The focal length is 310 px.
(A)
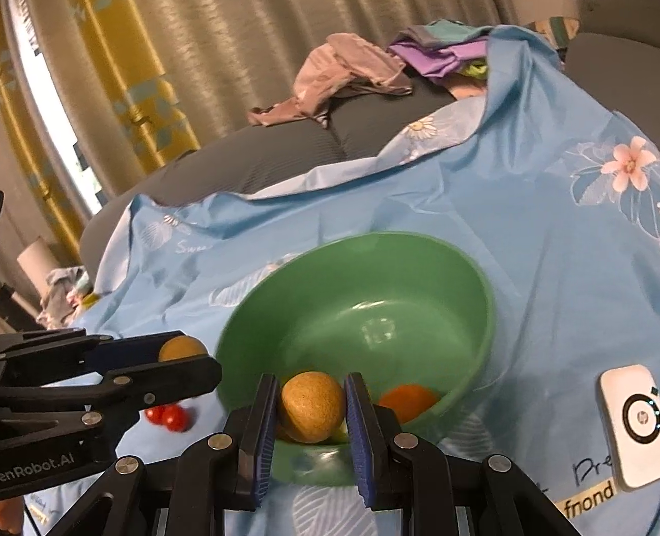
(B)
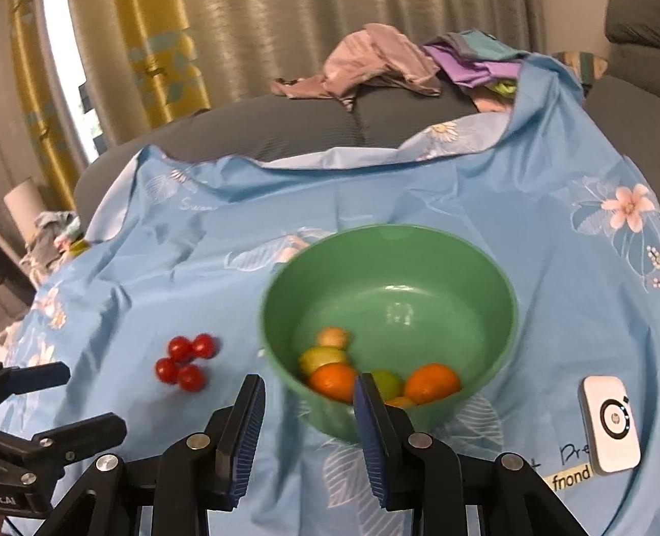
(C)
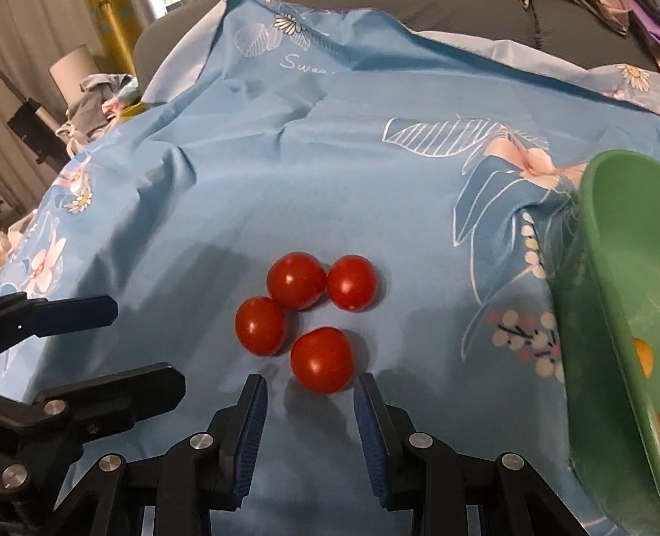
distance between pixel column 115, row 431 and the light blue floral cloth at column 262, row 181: 21.5 centimetres
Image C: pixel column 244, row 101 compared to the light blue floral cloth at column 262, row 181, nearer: the light blue floral cloth at column 262, row 181
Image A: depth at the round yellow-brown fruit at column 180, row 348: 13.2 centimetres
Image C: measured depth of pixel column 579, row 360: 8.5 centimetres
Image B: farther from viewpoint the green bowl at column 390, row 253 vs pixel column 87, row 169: pixel column 87, row 169
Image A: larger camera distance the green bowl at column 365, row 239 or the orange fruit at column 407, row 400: the green bowl
